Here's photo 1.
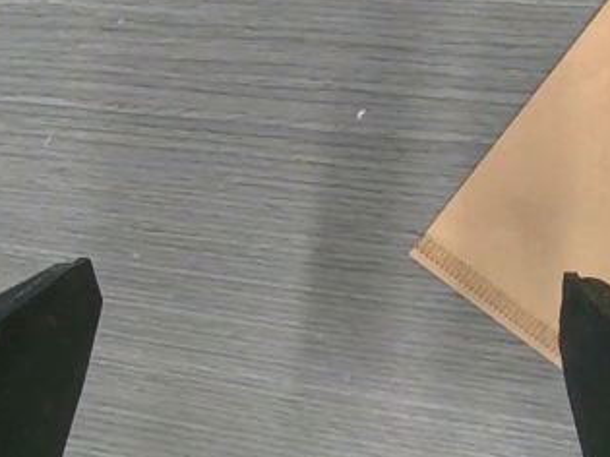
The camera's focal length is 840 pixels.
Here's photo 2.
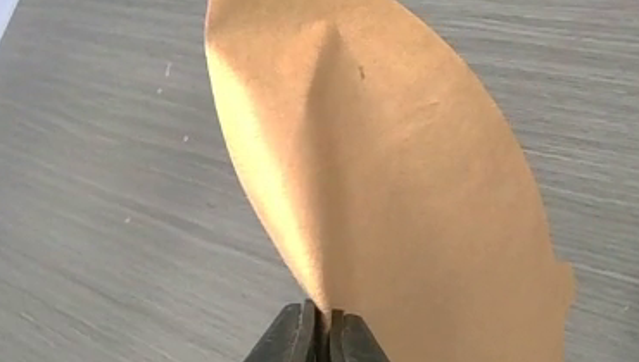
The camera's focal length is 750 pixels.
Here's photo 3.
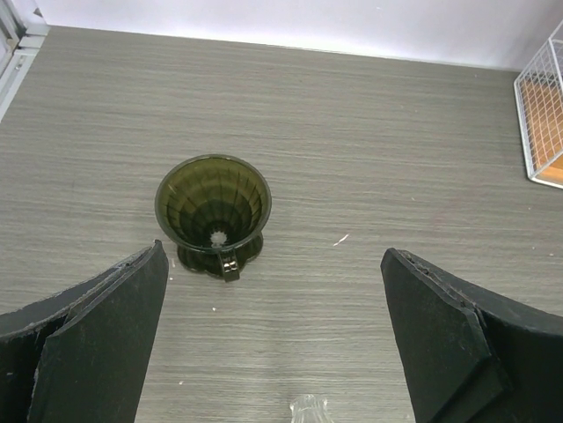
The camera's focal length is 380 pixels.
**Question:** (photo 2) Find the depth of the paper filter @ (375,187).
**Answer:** 13 centimeters

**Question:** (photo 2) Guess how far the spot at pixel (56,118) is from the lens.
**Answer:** 63 centimeters

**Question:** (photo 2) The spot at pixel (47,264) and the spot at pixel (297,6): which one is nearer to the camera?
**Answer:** the spot at pixel (297,6)

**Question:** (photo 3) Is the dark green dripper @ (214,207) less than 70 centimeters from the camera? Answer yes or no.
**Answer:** yes

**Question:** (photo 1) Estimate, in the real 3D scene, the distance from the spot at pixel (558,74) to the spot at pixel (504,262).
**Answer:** 6 centimeters

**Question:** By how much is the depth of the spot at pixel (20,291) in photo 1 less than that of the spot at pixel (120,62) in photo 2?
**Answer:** 48 centimeters

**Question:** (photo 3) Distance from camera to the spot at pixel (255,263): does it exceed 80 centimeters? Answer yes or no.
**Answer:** no

